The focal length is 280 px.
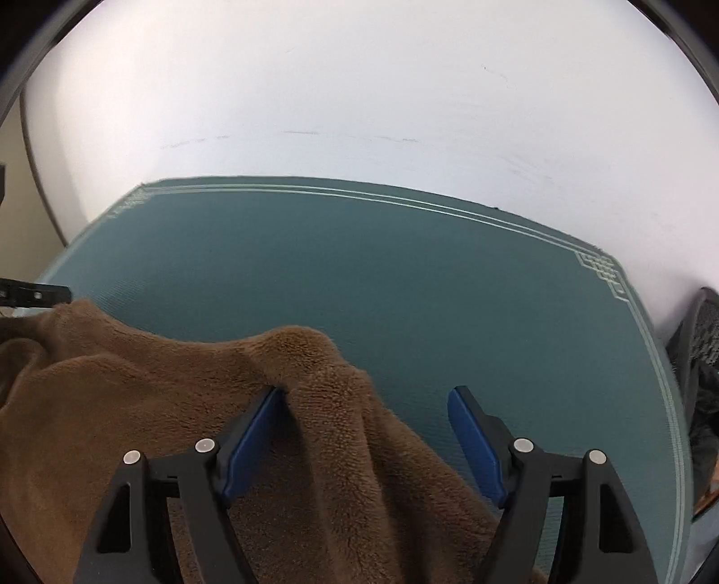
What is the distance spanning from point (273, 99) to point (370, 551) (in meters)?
0.376

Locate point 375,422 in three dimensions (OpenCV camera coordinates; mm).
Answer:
(5, 44, 106)

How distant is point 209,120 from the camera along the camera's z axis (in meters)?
0.256

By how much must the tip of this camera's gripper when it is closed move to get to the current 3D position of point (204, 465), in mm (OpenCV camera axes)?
(-43, 5, -71)

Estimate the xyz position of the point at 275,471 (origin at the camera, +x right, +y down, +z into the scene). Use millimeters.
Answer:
(-37, 67, 101)

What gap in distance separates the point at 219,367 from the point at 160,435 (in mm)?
54

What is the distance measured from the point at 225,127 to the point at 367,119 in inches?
7.19

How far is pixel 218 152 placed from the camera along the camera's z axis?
0.949ft

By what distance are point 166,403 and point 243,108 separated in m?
0.320

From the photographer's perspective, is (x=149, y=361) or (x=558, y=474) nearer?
(x=558, y=474)

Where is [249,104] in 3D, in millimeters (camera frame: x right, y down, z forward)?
(-133, -245, 239)

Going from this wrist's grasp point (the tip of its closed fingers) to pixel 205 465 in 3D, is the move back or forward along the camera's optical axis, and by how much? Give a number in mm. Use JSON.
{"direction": "back", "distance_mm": 71}

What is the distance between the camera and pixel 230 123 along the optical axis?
10.18 inches

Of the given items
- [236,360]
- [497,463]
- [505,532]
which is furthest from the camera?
[236,360]

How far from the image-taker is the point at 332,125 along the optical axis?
9.78 inches

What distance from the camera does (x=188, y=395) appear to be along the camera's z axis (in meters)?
0.124

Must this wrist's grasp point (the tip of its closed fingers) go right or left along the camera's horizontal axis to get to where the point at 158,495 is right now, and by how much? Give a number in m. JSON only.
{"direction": "left", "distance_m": 0.061}

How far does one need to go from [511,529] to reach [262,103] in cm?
37.8

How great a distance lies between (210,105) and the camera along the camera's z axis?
24.1cm

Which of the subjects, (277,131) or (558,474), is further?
(277,131)

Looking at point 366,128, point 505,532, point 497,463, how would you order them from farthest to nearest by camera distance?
1. point 366,128
2. point 497,463
3. point 505,532

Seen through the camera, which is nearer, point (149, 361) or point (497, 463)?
point (497, 463)

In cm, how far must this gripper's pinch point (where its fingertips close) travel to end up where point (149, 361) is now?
13.1

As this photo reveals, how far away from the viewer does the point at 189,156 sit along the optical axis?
0.297 m

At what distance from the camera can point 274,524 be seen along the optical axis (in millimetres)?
85

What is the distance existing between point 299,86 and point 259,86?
0.051 meters

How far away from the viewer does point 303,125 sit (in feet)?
0.830
